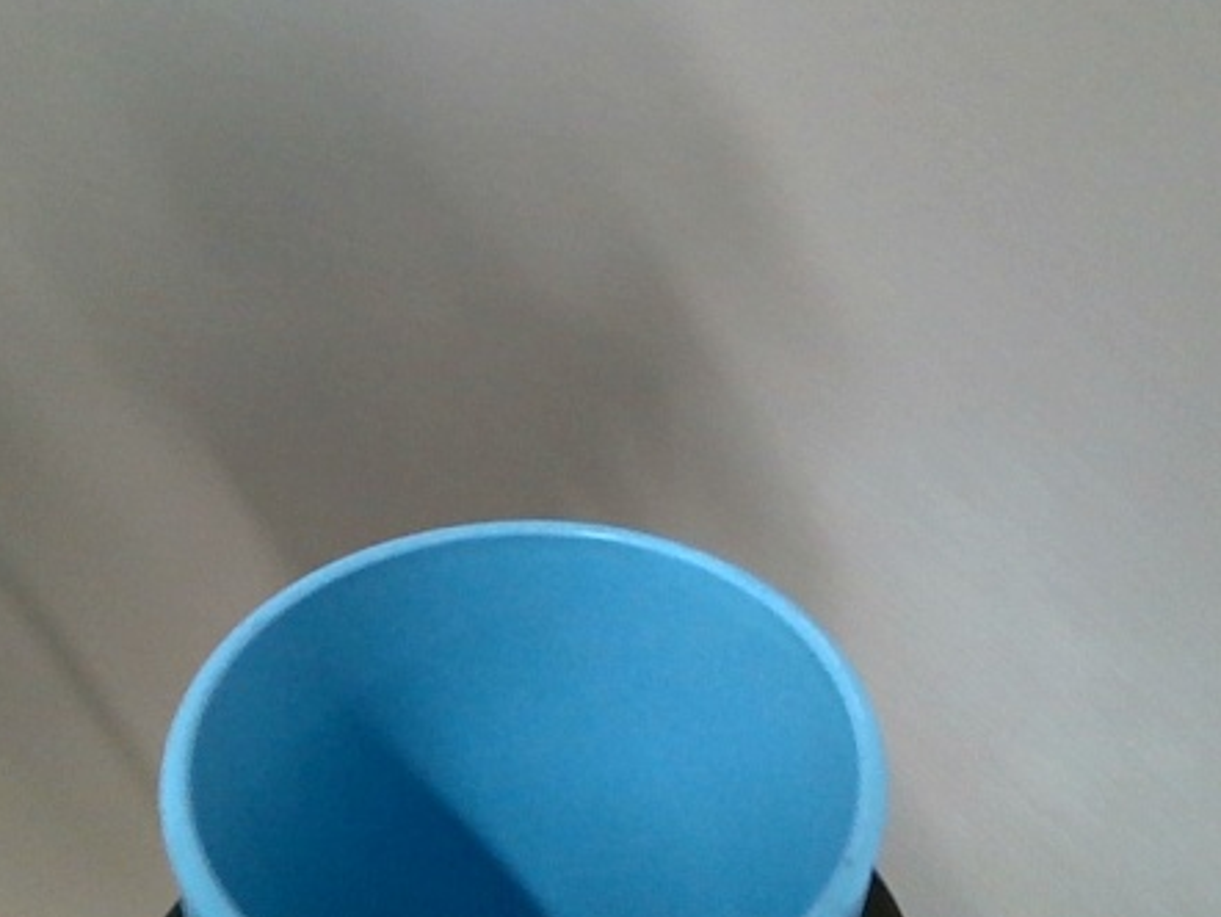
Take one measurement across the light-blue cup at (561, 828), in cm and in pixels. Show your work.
True size ≈ 7.2 cm
Opposite edges: (164, 828), (879, 828)
Apparent size = 879 − 164 = 715 px
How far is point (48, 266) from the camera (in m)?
0.252
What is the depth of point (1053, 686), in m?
0.236
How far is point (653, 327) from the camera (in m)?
0.237
